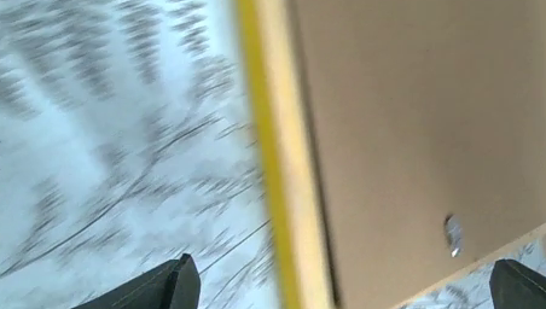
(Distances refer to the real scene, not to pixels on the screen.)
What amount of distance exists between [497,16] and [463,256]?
0.422 ft

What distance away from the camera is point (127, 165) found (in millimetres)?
205

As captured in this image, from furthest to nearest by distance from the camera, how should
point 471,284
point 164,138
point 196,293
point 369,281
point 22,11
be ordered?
point 471,284, point 369,281, point 164,138, point 22,11, point 196,293

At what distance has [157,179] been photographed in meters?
0.211

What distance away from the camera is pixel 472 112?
10.29 inches

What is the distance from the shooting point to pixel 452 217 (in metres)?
0.260

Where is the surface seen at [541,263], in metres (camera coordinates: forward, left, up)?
(0.345, -0.193, -0.078)

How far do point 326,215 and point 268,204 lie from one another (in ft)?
0.088

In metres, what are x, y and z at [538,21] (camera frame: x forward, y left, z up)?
(0.280, -0.149, 0.076)

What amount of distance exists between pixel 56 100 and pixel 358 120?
0.117 m

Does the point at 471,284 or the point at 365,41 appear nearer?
the point at 365,41

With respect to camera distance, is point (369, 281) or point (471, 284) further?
point (471, 284)

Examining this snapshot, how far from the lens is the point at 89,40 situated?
0.639 feet

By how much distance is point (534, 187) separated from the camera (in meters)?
0.293

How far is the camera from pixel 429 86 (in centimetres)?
24.5

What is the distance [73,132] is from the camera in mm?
195

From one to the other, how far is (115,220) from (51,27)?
70mm

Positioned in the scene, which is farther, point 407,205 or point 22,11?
point 407,205

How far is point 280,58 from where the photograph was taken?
20.9 cm

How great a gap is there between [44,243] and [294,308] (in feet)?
0.349

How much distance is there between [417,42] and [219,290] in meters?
0.144

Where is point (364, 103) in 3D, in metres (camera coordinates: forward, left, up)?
(0.229, -0.041, 0.022)

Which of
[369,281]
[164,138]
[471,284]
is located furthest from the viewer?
[471,284]
